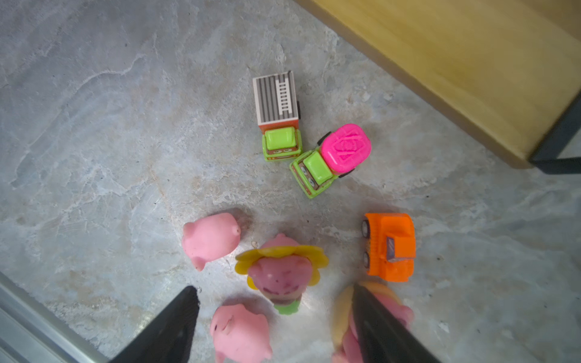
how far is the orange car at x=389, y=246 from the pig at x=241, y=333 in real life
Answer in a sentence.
The actual distance between the pig at x=241, y=333 and the orange car at x=389, y=246 is close to 11.5 centimeters.
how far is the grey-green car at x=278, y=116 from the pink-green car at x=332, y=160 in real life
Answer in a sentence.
The actual distance between the pink-green car at x=332, y=160 and the grey-green car at x=278, y=116 is close to 4.3 centimeters.
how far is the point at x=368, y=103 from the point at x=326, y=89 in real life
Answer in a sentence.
The actual distance between the point at x=326, y=89 and the point at x=368, y=103 is close to 3.3 centimeters.
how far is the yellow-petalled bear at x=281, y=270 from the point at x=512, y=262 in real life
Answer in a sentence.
The actual distance between the point at x=512, y=262 and the yellow-petalled bear at x=281, y=270 is close to 17.3 centimeters.
